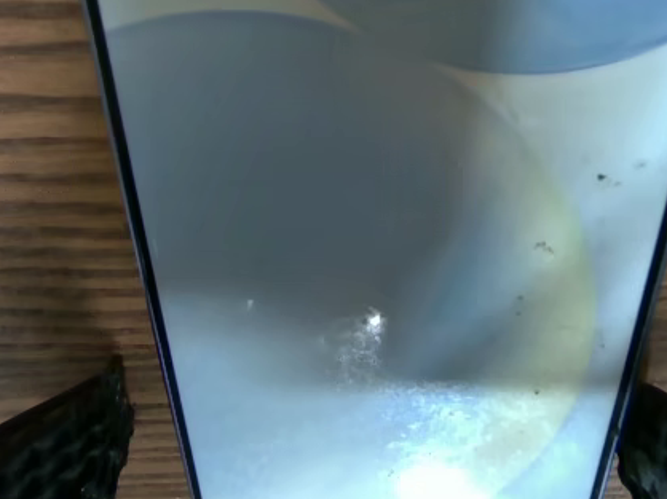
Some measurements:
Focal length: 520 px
I need to move sideways to line up with the phone at (409,101), and the move is 0.005 metres to the right.
The gripper's vertical error to the phone at (409,101), expressed in its own frame, is 0.056 metres up.
